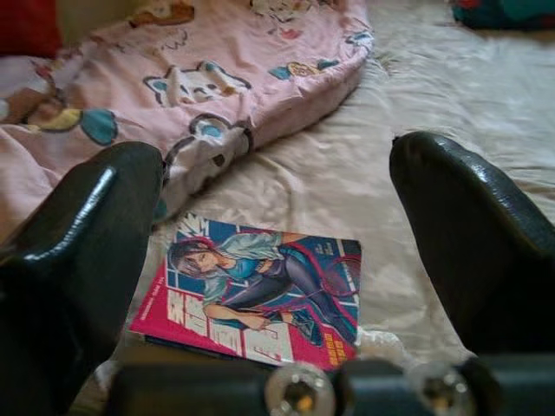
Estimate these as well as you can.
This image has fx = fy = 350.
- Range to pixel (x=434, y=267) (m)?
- 0.080 m
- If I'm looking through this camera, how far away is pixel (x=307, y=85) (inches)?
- 21.8 in
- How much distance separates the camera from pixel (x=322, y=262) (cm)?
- 37.2 cm
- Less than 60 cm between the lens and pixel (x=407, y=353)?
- yes
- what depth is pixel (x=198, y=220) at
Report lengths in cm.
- 40.7 cm
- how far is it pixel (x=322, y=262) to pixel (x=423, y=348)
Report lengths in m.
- 0.125 m
